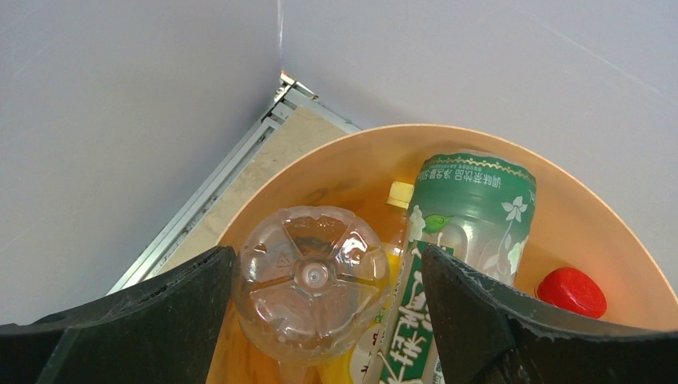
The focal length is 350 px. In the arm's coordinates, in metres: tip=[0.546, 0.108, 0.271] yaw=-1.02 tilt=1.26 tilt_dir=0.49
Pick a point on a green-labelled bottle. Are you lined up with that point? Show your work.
Green-labelled bottle: at (468, 210)
Where the gripper would land, going straight down: (325, 253)
Error right in the picture ≈ 0.073 m
Error up in the picture ≈ 0.025 m
Picture right, in the arm's axes = (cos(yaw), sin(yaw)) = (cos(-1.02), sin(-1.02)) = (0.523, -0.852)
Picture up, in the arm's axes = (-sin(yaw), cos(yaw)) = (0.852, 0.523)
Move = error right × picture right + error up × picture up = 0.073 × (0.523, -0.852) + 0.025 × (0.852, 0.523) = (0.059, -0.049) m
Target = tip + move = (0.546, 0.108) + (0.059, -0.049) = (0.605, 0.059) m
Length of the move = √(0.059² + (-0.049)²) = 0.077 m
Lined up (within 0.02 m)? 0.077 ≥ 0.02, so no
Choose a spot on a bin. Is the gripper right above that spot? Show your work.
Bin: at (352, 150)
Where the gripper would land, going straight down: (325, 253)
Error right in the picture ≈ 0.016 m
Error up in the picture ≈ 0.065 m
Picture right, in the arm's axes = (cos(yaw), sin(yaw)) = (cos(-1.02), sin(-1.02)) = (0.523, -0.852)
Picture up, in the arm's axes = (-sin(yaw), cos(yaw)) = (0.852, 0.523)
Move = error right × picture right + error up × picture up = 0.016 × (0.523, -0.852) + 0.065 × (0.852, 0.523) = (0.064, 0.020) m
Target = tip + move = (0.546, 0.108) + (0.064, 0.020) = (0.610, 0.128) m
Length of the move = √(0.064² + 0.020²) = 0.067 m
Lined up (within 0.02 m)? 0.067 ≥ 0.02, so no
